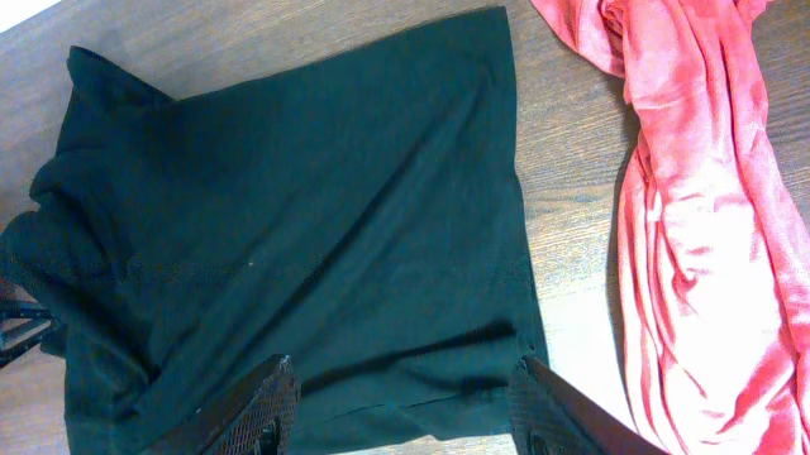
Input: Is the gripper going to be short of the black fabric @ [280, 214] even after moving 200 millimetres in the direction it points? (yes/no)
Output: yes
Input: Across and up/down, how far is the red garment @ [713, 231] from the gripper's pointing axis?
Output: right: 244 millimetres and down: 66 millimetres
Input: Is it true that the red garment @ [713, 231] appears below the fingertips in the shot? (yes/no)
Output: no
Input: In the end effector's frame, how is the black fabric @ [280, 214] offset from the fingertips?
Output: left: 128 millimetres, down: 94 millimetres and forward: 320 millimetres
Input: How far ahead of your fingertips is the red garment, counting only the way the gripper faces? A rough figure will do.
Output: 220 millimetres
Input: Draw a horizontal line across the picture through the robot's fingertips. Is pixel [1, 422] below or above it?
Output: below
